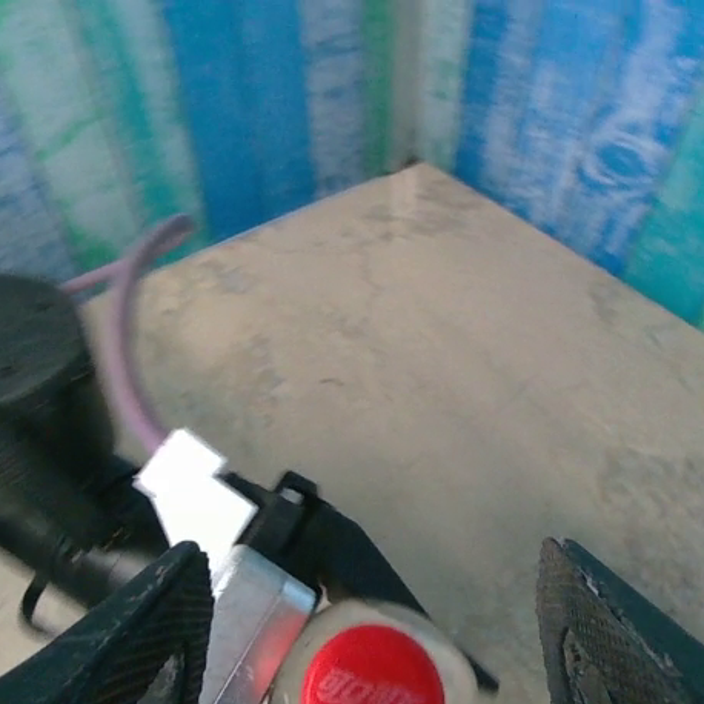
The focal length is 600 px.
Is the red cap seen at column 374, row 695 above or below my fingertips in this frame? Below
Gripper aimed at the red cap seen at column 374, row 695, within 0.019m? Nope
